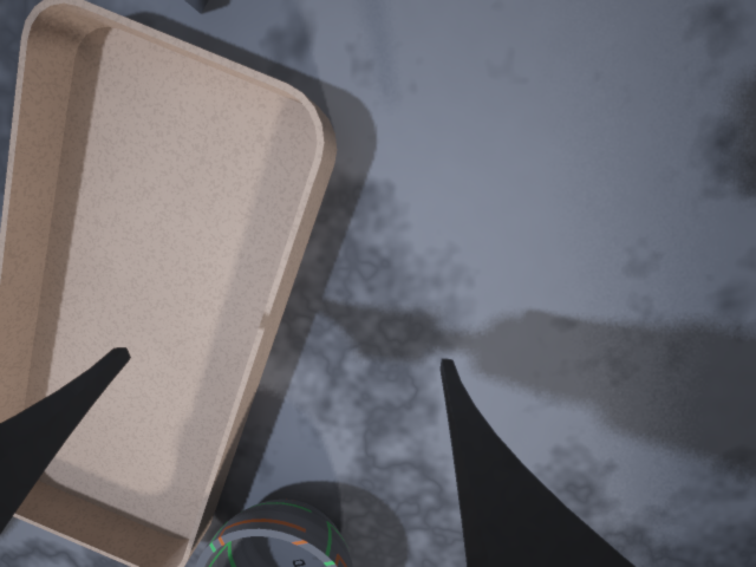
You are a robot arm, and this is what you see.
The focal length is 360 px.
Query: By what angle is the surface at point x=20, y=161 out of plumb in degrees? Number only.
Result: 1
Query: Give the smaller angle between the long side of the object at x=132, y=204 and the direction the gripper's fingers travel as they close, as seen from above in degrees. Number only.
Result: 70
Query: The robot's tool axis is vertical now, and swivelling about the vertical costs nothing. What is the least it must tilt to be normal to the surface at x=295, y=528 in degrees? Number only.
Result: 86
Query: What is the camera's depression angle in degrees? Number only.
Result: 75
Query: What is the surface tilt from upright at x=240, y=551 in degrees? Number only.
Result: 36
